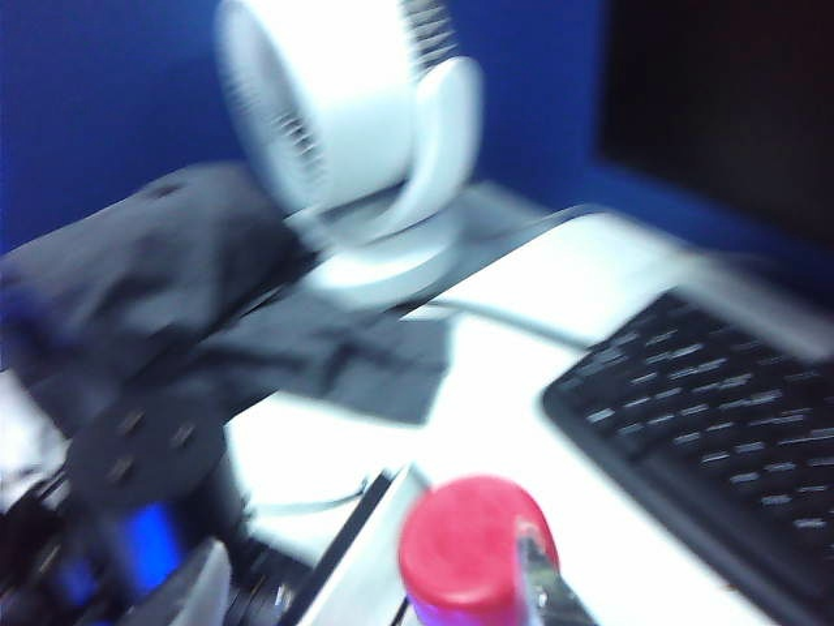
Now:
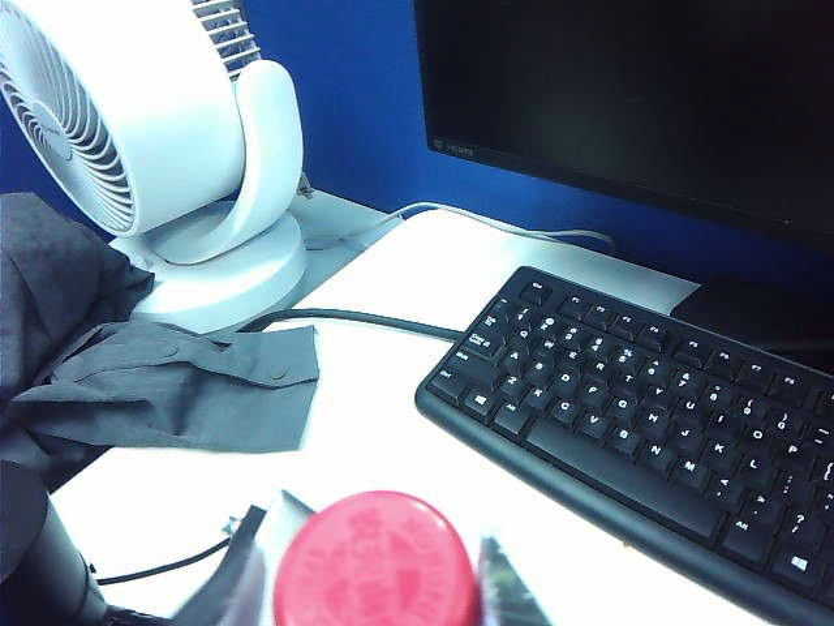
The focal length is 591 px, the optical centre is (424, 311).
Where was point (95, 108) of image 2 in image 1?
[299, 103]
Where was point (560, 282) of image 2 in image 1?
[713, 309]
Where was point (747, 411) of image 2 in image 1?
out of view
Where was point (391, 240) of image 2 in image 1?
[543, 242]
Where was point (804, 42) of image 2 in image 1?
out of view
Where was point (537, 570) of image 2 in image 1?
[629, 588]
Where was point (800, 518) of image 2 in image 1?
out of view
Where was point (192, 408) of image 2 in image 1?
[340, 372]
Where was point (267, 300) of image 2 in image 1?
[416, 285]
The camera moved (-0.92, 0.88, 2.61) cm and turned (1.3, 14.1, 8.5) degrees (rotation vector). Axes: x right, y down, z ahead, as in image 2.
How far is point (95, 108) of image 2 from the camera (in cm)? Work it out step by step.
Same point in image 1: (299, 103)
Lens distortion: small
Corrected for the turn = (299, 103) rotated by (-1.3, -14.1, -8.5) degrees = (105, 133)
Disparity in y = 133 - 108 = 25 px
Pixels from centre = 133 - 311 = -178 px
Depth = (focal length * move down - pixels from centre * move ahead) / disparity = (591 * 0.88 - (-178) * 2.61) / 25 = (520.08 - (-464.58)) / 25 = 984.66 / 25 = 39.4 cm
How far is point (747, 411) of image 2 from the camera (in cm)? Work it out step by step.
Same point in image 1: out of view, so can't triangulate
Depth ≈ 35.2 cm
